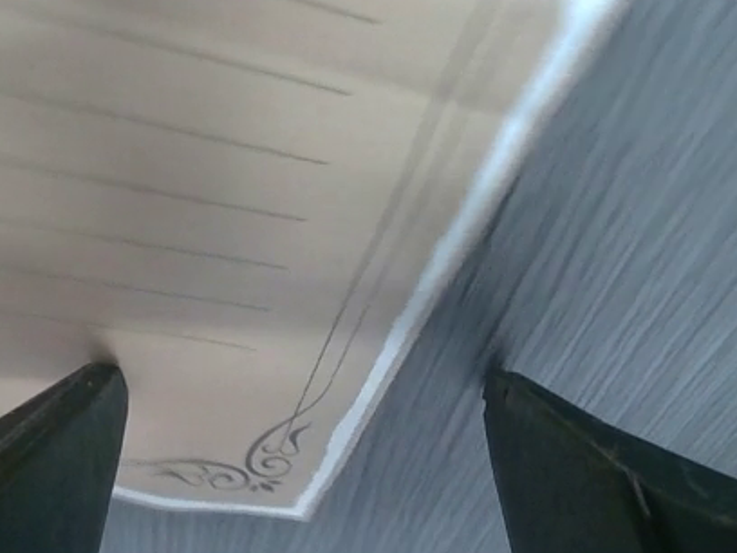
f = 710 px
Q1. I want to know how far the surface at (380,107) is from the surface at (526,102). (Unit: centimetres)
A1. 2.2 cm

Q2. Seen from the camera, which is farther off, the surface at (477,398) or the surface at (46,58)?
A. the surface at (46,58) B. the surface at (477,398)
A2. B

Q3. So how far away from us is the surface at (526,102) in this picture?
A. 6.0 cm B. 20.1 cm C. 11.0 cm
A3. C

